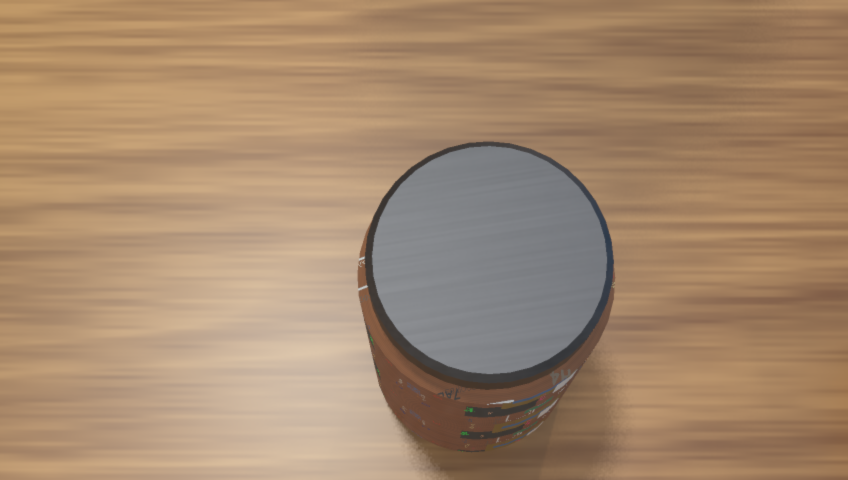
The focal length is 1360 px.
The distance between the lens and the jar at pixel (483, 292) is 341 mm.
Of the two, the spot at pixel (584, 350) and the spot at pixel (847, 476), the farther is the spot at pixel (847, 476).
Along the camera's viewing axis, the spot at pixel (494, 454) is 475 mm out.
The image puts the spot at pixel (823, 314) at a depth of 487 mm.
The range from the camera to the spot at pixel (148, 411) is 479 mm.
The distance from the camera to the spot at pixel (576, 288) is 341 mm.
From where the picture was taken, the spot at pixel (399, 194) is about 348 mm away.
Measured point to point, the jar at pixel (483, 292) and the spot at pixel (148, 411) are 184 mm apart.
